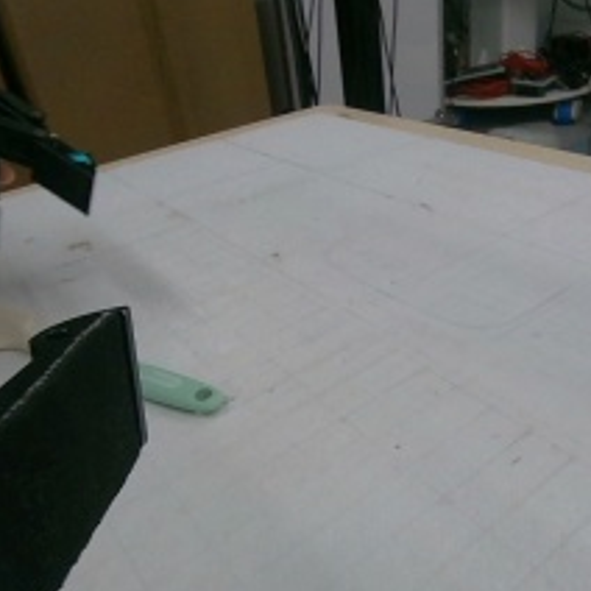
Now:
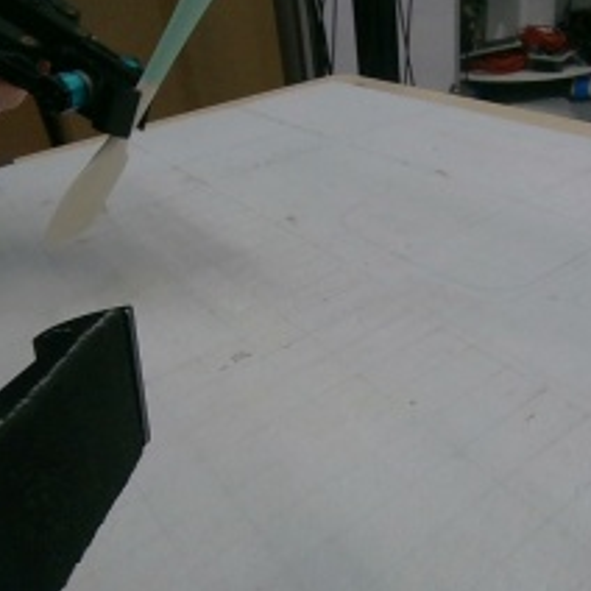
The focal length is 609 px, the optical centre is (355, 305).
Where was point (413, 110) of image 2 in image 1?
[398, 141]
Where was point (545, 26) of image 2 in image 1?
[526, 52]
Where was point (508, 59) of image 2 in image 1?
[492, 85]
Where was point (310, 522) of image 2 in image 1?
[294, 576]
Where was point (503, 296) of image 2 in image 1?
[487, 334]
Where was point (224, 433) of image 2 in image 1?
[207, 482]
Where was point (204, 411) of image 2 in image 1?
[187, 458]
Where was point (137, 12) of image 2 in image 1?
[125, 43]
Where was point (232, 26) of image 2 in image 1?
[219, 56]
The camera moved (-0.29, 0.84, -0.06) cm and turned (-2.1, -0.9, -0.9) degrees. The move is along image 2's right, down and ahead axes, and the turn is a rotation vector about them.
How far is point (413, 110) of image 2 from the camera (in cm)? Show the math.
Match in image 1: (398, 141)
Lens distortion: small
Corrected for the turn = (398, 141) rotated by (2.1, 0.9, 0.9) degrees = (411, 117)
Disparity in y = 117 - 110 = 7 px, too small to triangulate
Depth ~ 58.4 cm
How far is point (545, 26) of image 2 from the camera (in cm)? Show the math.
Match in image 1: (526, 52)
Lens distortion: small
Corrected for the turn = (526, 52) rotated by (2.1, 0.9, 0.9) degrees = (543, 27)
Disparity in x = 543 - 545 = -2 px, too small to triangulate
Depth ~ 302.8 cm
